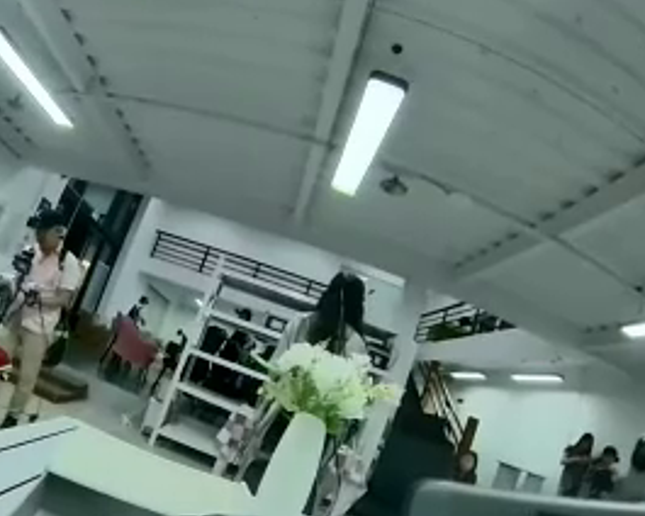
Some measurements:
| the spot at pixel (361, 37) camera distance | 195 centimeters |
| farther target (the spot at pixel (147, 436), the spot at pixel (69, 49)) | the spot at pixel (147, 436) |
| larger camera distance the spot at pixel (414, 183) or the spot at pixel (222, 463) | the spot at pixel (414, 183) |
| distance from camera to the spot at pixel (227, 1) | 185 centimeters |
